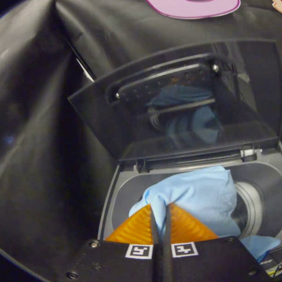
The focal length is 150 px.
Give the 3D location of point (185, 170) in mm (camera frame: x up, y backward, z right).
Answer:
(-64, -272, 85)

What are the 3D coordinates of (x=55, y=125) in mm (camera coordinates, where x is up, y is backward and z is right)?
(45, -338, -221)

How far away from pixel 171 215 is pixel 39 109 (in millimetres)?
375

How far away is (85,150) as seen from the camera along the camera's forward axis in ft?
1.339

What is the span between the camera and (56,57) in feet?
1.044

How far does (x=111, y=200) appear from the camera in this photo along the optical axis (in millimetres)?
289

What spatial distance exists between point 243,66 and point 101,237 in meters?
0.399

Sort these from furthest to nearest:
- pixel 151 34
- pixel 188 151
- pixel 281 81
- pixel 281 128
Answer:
pixel 151 34
pixel 188 151
pixel 281 128
pixel 281 81

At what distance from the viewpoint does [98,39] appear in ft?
1.139

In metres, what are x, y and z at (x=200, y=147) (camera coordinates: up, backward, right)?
(-0.014, -0.254, 0.106)

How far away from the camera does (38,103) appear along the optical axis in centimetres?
30.0

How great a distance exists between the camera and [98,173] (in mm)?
425

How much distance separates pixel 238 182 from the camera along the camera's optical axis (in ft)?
0.795

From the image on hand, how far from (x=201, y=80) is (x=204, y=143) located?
12.9 centimetres

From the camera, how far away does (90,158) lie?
41.5 cm

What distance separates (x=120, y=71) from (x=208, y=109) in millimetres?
141

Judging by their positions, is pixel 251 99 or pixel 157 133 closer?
pixel 251 99

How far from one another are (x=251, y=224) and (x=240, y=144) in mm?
174

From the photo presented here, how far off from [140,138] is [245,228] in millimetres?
281

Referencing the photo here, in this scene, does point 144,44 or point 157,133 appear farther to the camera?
point 144,44

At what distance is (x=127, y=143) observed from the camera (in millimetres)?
293

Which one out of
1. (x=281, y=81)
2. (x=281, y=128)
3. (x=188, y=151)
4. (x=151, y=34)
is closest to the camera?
(x=281, y=81)

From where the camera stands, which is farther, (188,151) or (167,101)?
(188,151)
